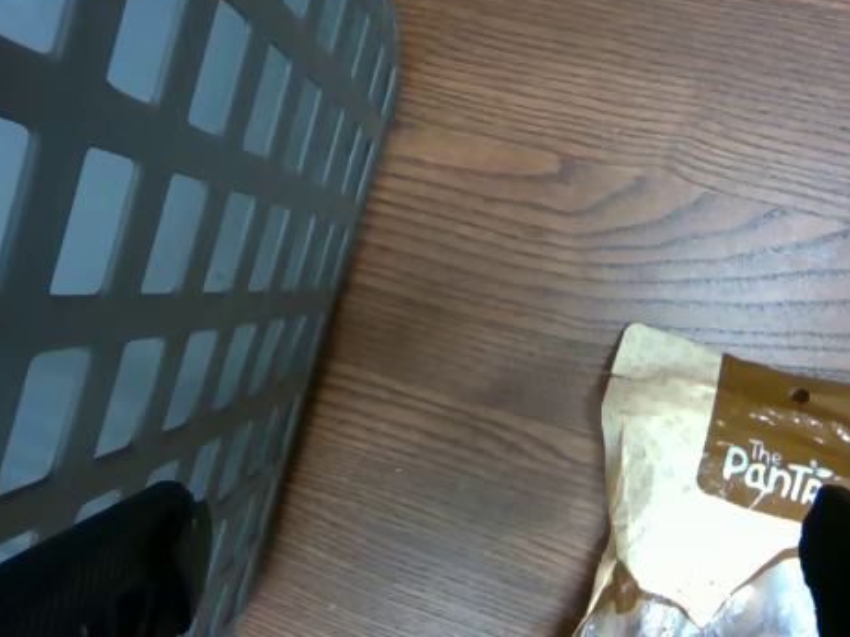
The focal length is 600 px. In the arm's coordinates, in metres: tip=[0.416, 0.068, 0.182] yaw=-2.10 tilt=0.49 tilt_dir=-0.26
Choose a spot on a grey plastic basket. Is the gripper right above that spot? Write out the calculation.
Grey plastic basket: pixel (142, 115)
Spot straight below the gripper: (539, 386)
Error right in the picture ≈ -0.072 m
Error up in the picture ≈ 0.072 m
Picture right, in the arm's axes = (cos(yaw), sin(yaw)) = (cos(-2.10), sin(-2.10)) = (-0.505, -0.863)
Picture up, in the arm's axes = (-sin(yaw), cos(yaw)) = (0.863, -0.505)
Move = error right × picture right + error up × picture up = -0.072 × (-0.505, -0.863) + 0.072 × (0.863, -0.505) = (0.098, 0.026) m
Target = tip + move = (0.416, 0.068) + (0.098, 0.026) = (0.514, 0.094) m
Length of the move = √(0.098² + 0.026²) = 0.101 m
Lined up (within 0.02 m)? 0.101 ≥ 0.02, so no
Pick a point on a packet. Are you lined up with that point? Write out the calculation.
Packet: pixel (731, 435)
Spot straight below the gripper: (539, 386)
Error right in the picture ≈ 0.079 m
Error up in the picture ≈ -0.014 m
Picture right, in the arm's axes = (cos(yaw), sin(yaw)) = (cos(-2.10), sin(-2.10)) = (-0.505, -0.863)
Picture up, in the arm's axes = (-sin(yaw), cos(yaw)) = (0.863, -0.505)
Move = error right × picture right + error up × picture up = 0.079 × (-0.505, -0.863) + (-0.014) × (0.863, -0.505) = (-0.052, -0.061) m
Target = tip + move = (0.416, 0.068) + (-0.052, -0.061) = (0.364, 0.007) m
Length of the move = √((-0.052)² + (-0.061)²) = 0.080 m
Lined up (within 0.02 m)? 0.080 ≥ 0.02, so no
